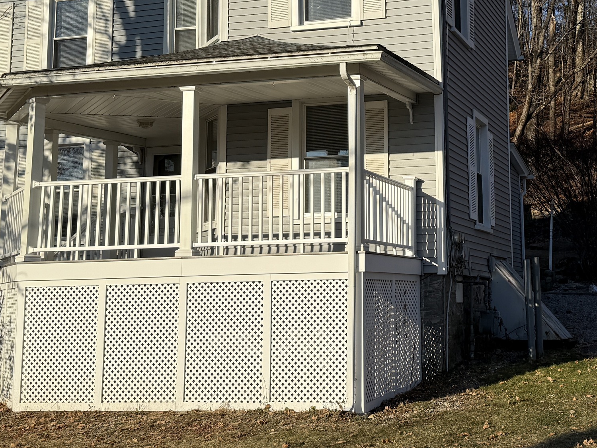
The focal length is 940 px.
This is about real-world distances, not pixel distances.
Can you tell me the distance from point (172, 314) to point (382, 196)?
276cm

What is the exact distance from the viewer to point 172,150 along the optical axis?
54.5 feet

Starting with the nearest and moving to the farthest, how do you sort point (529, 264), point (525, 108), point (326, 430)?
1. point (326, 430)
2. point (529, 264)
3. point (525, 108)

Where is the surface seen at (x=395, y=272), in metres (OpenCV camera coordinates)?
(1.15, 0.57, 11.18)

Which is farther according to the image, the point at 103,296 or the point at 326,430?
the point at 103,296

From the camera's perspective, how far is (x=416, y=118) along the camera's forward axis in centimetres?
1307

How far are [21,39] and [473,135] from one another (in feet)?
27.7

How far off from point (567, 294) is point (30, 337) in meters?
12.6

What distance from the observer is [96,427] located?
34.3ft

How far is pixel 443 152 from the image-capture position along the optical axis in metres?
12.9

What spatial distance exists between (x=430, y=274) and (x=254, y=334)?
2.87m

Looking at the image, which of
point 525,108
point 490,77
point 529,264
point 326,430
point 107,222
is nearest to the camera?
point 326,430

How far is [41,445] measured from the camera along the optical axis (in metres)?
9.68

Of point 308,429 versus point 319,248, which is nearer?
point 308,429

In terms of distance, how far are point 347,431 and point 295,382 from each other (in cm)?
139

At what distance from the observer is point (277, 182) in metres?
13.2

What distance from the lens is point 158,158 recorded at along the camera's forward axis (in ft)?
55.2

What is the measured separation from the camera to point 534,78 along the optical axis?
25.2m

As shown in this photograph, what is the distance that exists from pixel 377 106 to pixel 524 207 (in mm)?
12108

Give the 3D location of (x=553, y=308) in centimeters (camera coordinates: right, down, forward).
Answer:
(501, 168, 1827)

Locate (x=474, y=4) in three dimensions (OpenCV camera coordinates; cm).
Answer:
(289, -361, 1510)

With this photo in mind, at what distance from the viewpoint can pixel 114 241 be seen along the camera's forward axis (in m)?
11.9

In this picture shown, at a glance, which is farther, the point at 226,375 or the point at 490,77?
the point at 490,77
